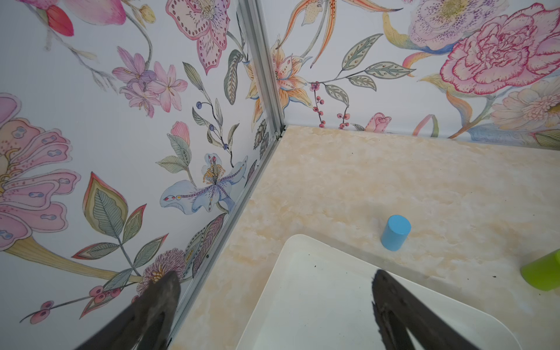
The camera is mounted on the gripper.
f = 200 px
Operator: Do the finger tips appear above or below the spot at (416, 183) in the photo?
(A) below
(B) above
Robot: A
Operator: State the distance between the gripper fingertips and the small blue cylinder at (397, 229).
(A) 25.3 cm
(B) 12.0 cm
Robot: A
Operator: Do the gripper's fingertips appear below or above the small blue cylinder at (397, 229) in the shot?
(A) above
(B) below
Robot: B
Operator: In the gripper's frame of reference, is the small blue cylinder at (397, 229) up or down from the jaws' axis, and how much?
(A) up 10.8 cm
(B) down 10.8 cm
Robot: B
